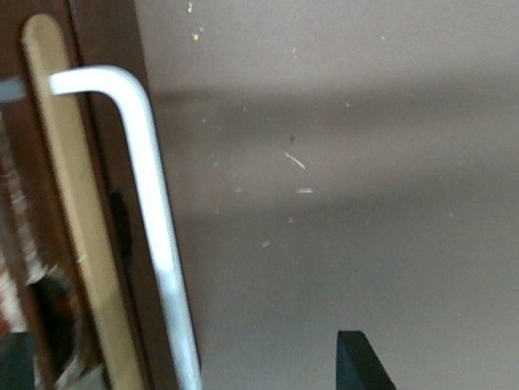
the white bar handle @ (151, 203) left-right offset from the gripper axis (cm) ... left by 1.4
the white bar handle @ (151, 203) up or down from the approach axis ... up
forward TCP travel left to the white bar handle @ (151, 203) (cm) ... 3.1
